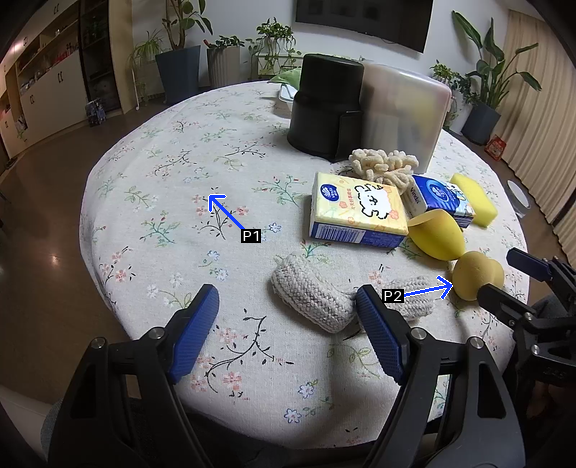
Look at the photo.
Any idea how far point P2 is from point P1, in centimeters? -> ~22.3 centimeters
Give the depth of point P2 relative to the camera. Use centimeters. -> ~14.4 centimeters
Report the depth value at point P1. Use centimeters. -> ~19.0 centimeters
